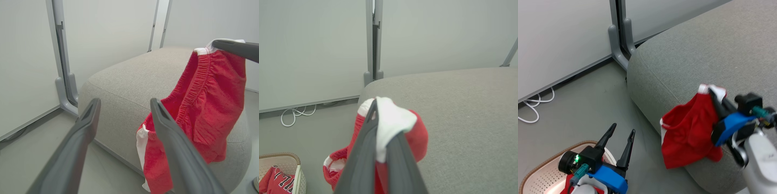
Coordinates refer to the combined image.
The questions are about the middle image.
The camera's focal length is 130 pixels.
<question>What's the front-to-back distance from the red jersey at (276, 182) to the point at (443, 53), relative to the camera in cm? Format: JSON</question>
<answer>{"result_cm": 46.3}</answer>
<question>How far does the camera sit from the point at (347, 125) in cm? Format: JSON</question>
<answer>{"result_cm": 74.4}</answer>
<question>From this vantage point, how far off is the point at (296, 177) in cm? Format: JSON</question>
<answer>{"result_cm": 36.1}</answer>
